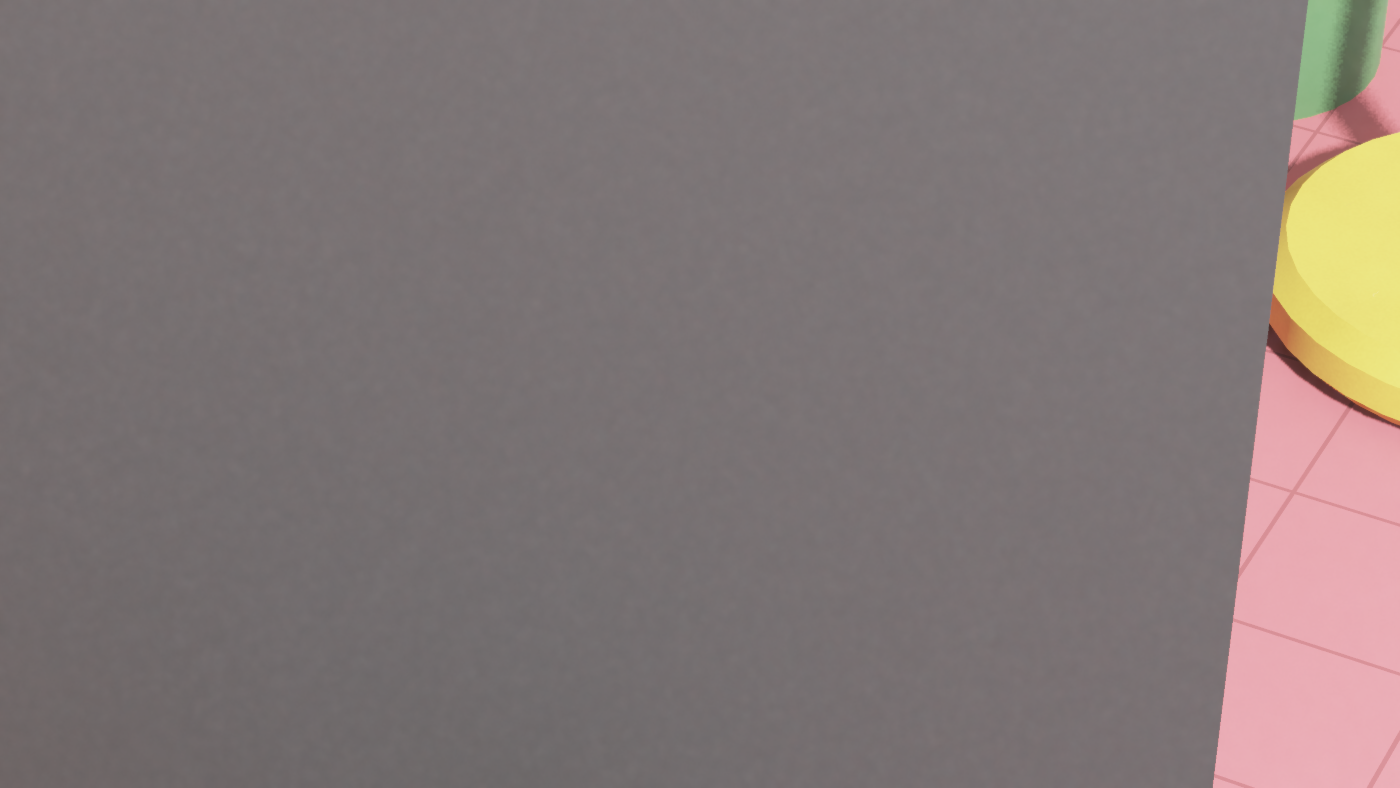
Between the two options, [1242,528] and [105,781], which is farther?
[105,781]

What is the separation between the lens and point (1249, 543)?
0.770 metres

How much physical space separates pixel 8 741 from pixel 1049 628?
0.512ft

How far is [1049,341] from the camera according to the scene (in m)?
0.513

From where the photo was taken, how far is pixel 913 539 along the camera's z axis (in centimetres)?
53.4

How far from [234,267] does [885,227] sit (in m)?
0.088

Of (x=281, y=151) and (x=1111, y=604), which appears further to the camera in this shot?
(x=1111, y=604)

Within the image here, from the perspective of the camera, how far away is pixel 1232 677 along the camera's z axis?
2.415 ft

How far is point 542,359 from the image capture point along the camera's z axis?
519 millimetres

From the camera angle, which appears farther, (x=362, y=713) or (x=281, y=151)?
(x=362, y=713)

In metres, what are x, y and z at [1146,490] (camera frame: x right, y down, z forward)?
(0.062, 0.013, 0.526)

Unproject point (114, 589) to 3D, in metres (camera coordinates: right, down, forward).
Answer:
(-0.084, 0.028, 0.548)

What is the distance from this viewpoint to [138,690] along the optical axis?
0.559 m

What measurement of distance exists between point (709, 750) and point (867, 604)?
37 millimetres

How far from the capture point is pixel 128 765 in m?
0.568

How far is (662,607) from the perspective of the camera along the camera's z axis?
1.784ft

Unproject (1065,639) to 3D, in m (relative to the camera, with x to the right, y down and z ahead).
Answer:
(0.052, 0.035, 0.543)

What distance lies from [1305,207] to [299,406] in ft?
1.203

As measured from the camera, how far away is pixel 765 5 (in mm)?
484

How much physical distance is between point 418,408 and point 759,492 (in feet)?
0.161

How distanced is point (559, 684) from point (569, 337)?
0.062m
